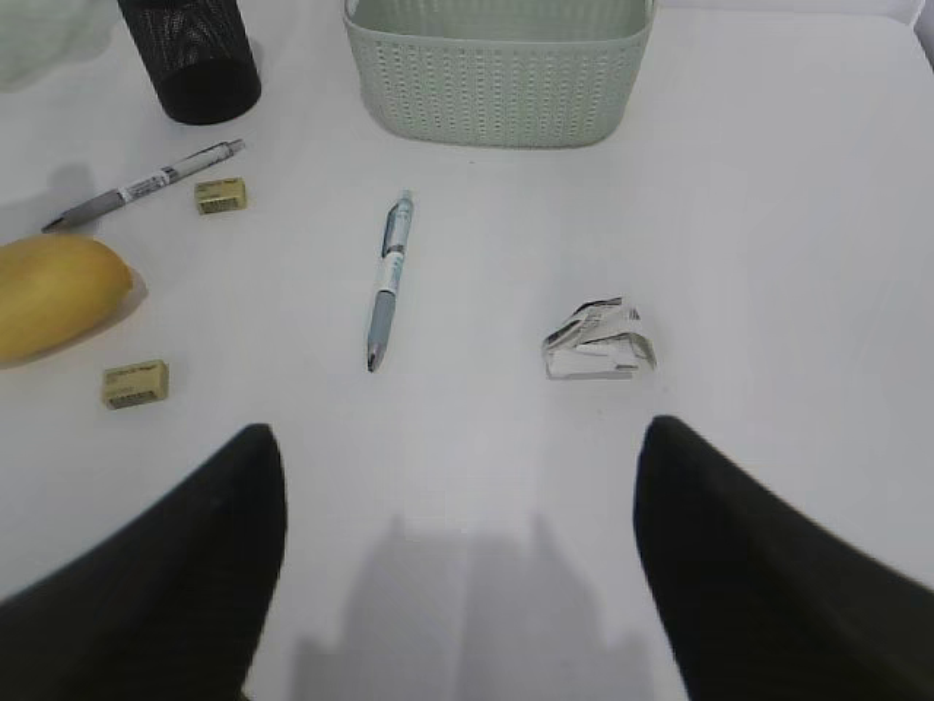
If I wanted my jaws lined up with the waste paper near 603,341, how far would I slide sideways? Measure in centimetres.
8.4 cm right
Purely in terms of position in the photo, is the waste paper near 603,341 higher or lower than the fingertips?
higher
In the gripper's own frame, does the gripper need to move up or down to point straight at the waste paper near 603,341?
down
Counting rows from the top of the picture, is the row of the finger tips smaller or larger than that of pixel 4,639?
smaller
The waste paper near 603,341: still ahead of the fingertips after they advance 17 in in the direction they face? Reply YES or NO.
NO
